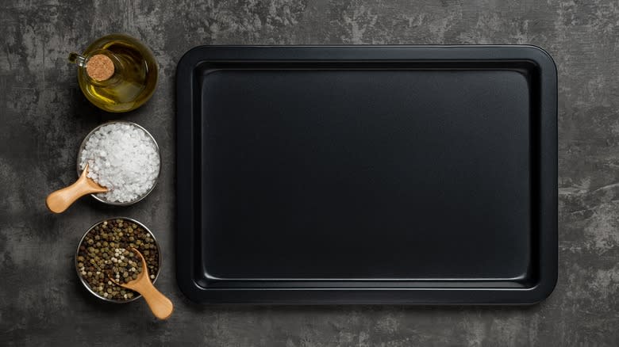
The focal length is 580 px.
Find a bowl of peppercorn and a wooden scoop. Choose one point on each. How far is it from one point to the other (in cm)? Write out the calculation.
Bowl of peppercorn: pixel (116, 257), depth: about 58.1 cm
Wooden scoop: pixel (148, 291), depth: about 57.4 cm
Difference in the image plane: about 4.7 cm
Depth difference = 58.1 - 57.4 = 0.7 cm
Straight-line distance = sqrt(difference in the image plane^2 + depth difference^2) = sqrt(4.7^2 + 0.7^2) = 4.8 cm
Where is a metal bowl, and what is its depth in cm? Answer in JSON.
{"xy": [86, 283], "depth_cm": 58.8}
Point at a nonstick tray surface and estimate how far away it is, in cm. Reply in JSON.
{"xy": [367, 176], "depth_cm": 60.2}
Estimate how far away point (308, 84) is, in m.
0.602
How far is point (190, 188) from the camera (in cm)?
59.2
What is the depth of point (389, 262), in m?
0.606
